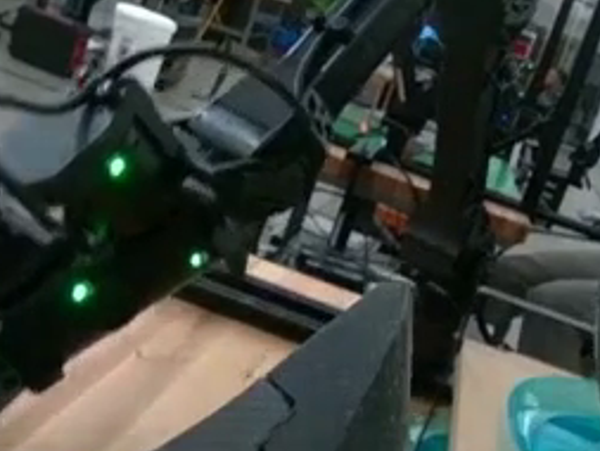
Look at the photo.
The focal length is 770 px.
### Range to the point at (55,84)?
About 5.318 meters.

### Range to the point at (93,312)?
About 0.448 meters.

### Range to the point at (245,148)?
About 0.465 meters.

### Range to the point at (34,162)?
About 0.401 meters.

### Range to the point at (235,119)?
About 0.485 meters.

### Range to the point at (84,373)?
About 0.611 meters.

